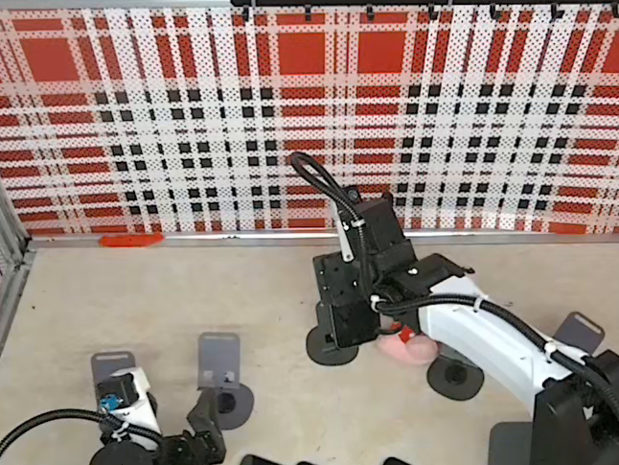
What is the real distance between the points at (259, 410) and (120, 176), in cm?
47.6
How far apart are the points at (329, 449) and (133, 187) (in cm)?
57.1
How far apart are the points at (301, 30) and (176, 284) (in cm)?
46.5
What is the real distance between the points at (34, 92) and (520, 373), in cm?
83.1
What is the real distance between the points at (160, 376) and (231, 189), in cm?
35.9
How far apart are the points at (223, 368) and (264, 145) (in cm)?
39.3
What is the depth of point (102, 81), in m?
1.041
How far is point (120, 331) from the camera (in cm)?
110.8
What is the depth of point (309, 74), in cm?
104.3
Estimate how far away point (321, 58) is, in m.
1.007
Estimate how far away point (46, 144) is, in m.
1.124
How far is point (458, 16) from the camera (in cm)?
96.7
